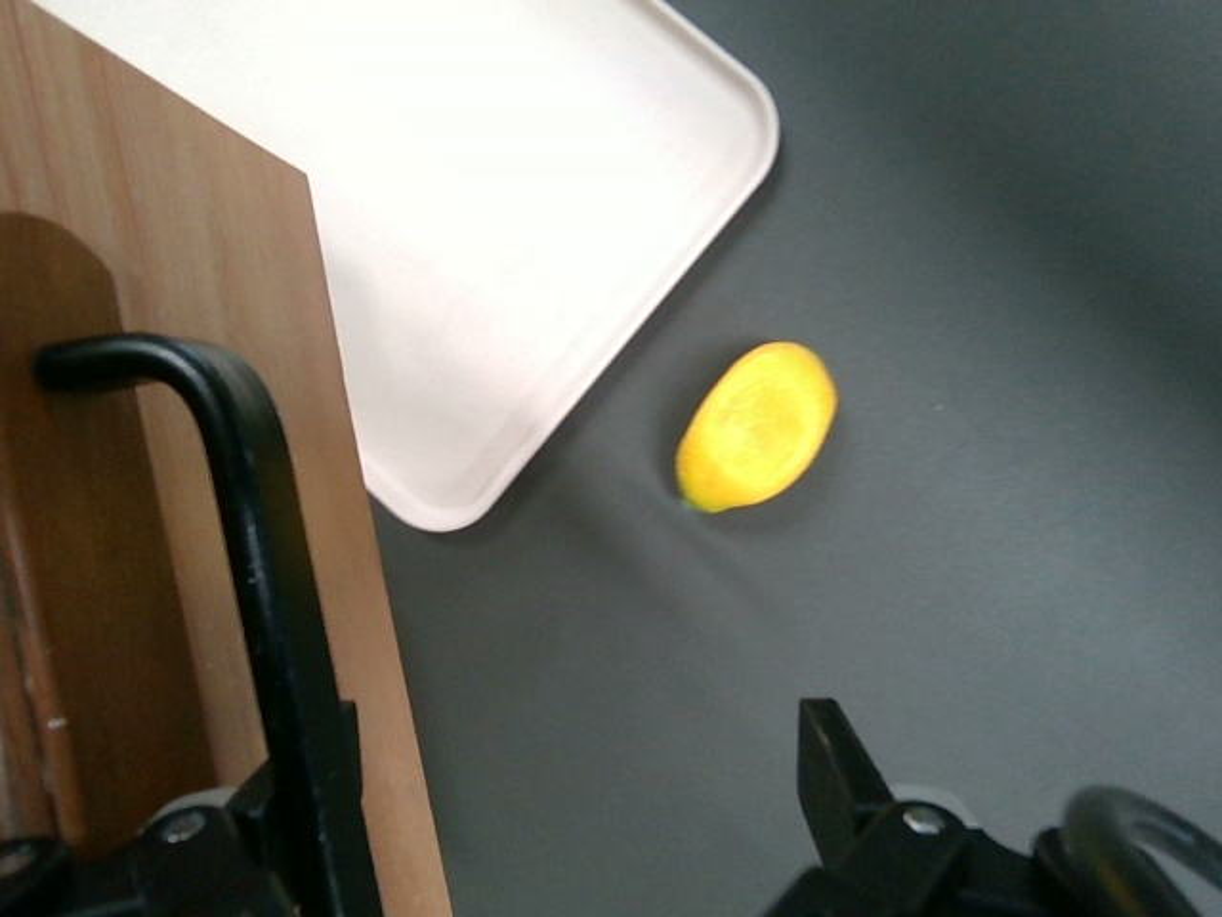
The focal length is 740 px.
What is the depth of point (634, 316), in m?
0.36
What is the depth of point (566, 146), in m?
0.35
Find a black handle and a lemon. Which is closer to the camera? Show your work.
Black handle: at (260, 516), depth ≈ 10.8 cm
Lemon: at (758, 426), depth ≈ 32.0 cm
Comparison: 10.8 < 32.0
Answer: black handle
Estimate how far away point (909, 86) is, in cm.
33.2
